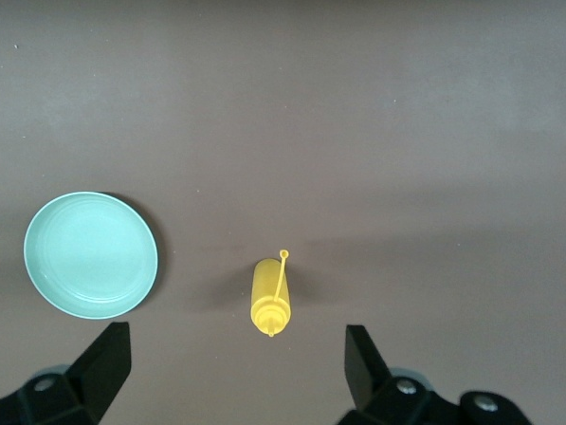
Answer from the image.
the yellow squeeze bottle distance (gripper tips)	27.5 cm
